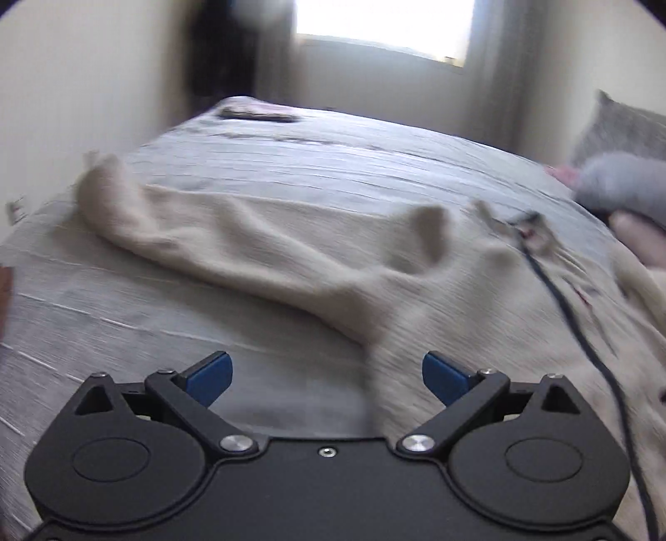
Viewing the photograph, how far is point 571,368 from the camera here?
0.793 feet

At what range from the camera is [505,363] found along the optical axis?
24.4 centimetres

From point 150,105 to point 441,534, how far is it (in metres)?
2.08

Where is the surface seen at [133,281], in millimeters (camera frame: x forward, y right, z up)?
(283, -205, -1)

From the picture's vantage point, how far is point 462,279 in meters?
0.29

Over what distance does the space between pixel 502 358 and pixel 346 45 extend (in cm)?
249.8

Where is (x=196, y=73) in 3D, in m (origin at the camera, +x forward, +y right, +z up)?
(1.689, -0.921, 1.480)

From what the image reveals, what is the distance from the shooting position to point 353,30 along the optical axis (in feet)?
6.12

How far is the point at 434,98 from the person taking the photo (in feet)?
6.81

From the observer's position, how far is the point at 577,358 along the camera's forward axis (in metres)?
0.26

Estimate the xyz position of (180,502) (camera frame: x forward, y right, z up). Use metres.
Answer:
(0.040, -0.026, -0.039)

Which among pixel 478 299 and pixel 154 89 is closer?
pixel 478 299

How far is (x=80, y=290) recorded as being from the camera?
0.26 metres

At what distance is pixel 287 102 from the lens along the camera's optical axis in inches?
80.73

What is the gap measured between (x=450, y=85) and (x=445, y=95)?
0.10 metres

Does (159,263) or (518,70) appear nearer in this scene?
(159,263)

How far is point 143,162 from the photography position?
1.803ft

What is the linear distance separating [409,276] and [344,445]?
0.822 feet

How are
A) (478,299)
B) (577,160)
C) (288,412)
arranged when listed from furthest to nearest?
(577,160), (478,299), (288,412)

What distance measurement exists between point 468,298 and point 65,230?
0.53m

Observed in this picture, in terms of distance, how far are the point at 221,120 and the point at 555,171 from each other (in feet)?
5.14

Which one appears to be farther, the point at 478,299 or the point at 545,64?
the point at 545,64

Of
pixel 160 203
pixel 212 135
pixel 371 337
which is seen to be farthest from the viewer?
pixel 212 135
